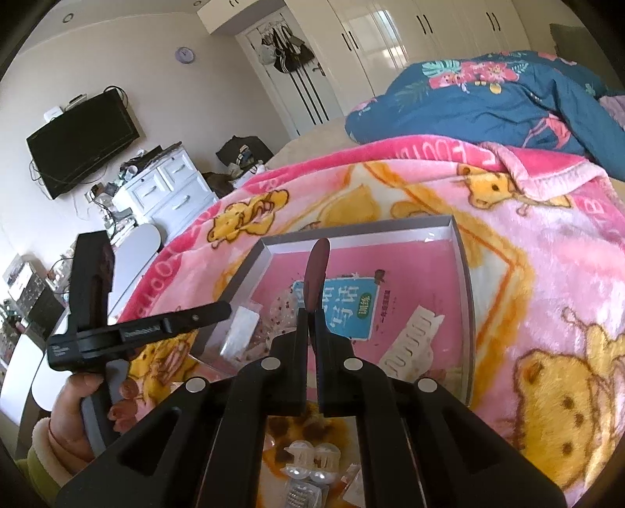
The dark maroon snap hair clip at [316, 269] is at a depth of 0.128m.
From where the picture was taken, the blue floral quilt at [488, 101] is about 0.293m away.
The depth offset of the point at [207, 135] relative to the white comb clip at [410, 340] is 1.715m.
The point at [142, 230] has a depth from the camera of 1.048m.
Relative to the camera, the point at [382, 125] sits at a depth of 0.515m.
In camera coordinates, the point at [268, 367] has a depth of 0.078m.
